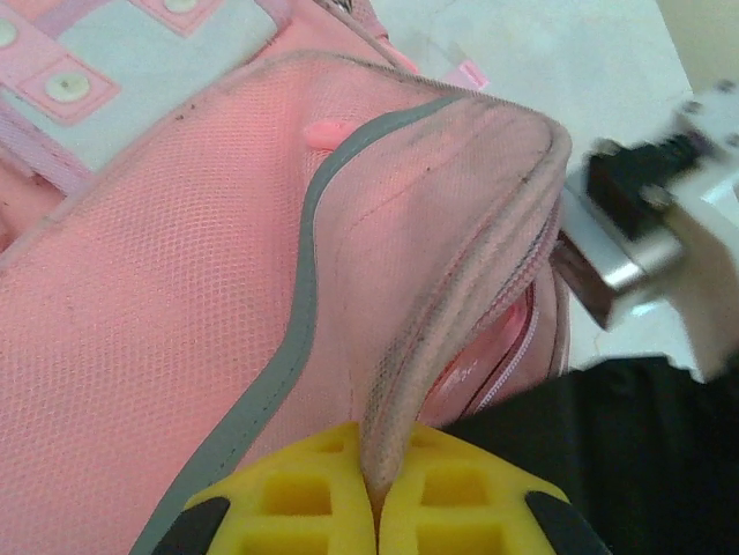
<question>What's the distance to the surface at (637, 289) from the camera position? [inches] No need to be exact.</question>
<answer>About 5 in.</answer>
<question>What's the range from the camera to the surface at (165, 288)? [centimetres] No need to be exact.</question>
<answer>About 15 cm.</answer>
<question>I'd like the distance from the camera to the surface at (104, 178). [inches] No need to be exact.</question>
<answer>About 6 in.</answer>
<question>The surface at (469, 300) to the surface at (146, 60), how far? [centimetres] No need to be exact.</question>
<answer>About 18 cm.</answer>
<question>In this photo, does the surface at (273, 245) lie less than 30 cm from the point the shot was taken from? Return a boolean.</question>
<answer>True</answer>
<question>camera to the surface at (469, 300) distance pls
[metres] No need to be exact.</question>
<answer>About 0.08 m.</answer>
